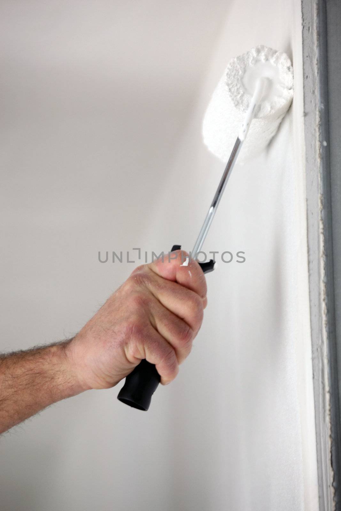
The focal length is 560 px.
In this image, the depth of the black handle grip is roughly 40 cm.
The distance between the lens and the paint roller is 45 cm.
